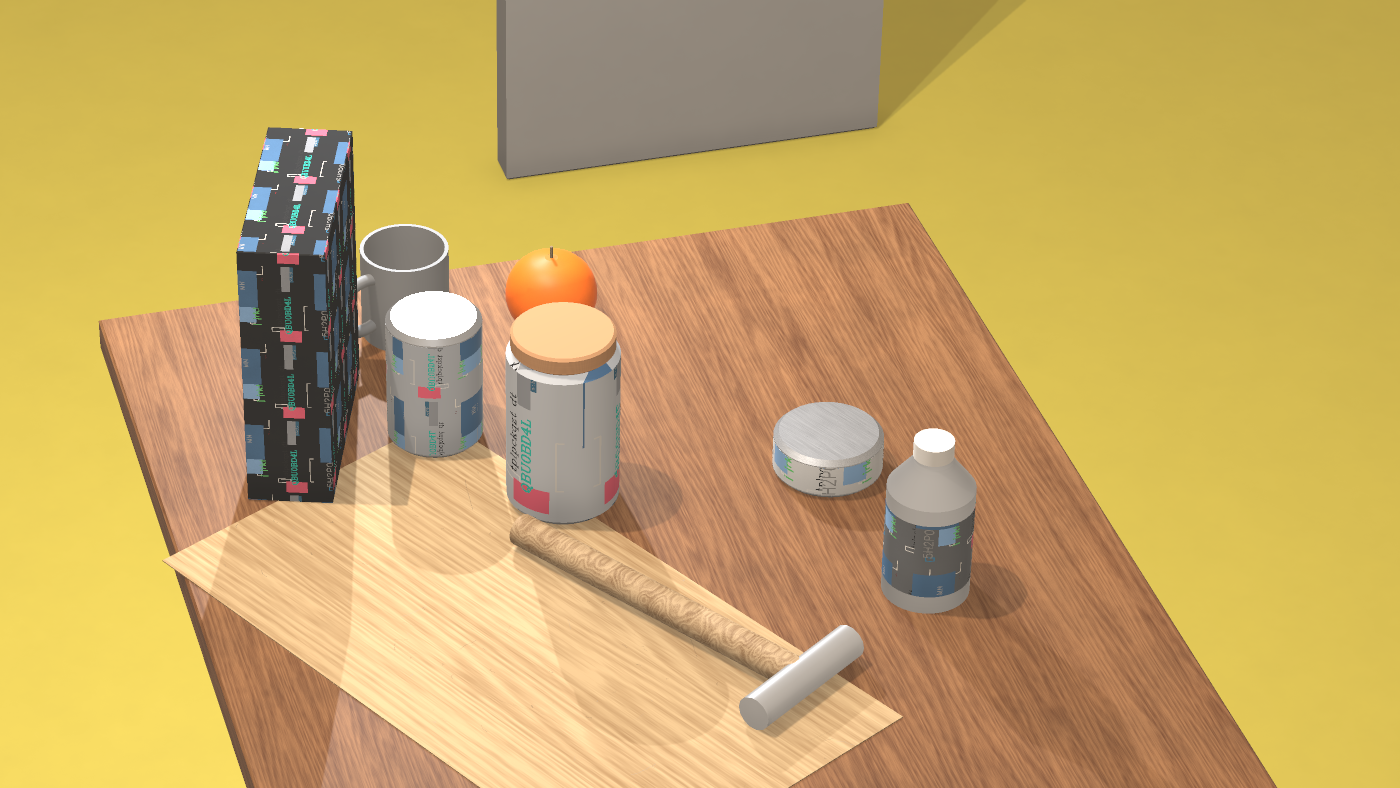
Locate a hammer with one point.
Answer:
(700, 623)

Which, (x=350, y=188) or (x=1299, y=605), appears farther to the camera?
(x=1299, y=605)

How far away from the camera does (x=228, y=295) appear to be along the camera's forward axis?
467.3cm

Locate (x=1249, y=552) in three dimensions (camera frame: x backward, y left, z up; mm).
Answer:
(-4331, -551, -159)

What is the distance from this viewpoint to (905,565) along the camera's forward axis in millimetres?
3154

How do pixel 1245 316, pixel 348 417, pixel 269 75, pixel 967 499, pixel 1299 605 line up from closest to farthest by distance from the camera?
pixel 967 499, pixel 348 417, pixel 1299 605, pixel 1245 316, pixel 269 75

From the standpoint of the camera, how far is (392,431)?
3323 mm

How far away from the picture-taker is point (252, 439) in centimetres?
323.7

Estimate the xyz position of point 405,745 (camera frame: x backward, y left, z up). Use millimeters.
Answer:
(-3036, 207, -247)

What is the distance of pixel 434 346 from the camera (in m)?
3.25

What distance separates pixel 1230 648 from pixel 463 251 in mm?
1036

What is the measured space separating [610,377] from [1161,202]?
1.79 metres

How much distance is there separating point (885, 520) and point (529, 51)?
1.73 m

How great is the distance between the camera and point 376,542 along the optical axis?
3.23 meters

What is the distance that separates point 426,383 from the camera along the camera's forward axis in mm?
3275

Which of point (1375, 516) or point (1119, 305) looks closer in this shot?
point (1375, 516)

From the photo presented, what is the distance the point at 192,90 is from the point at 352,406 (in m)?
1.72

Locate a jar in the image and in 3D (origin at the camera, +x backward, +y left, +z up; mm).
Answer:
[563,413], at (-3187, 101, -14)

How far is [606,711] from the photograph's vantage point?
307.1cm
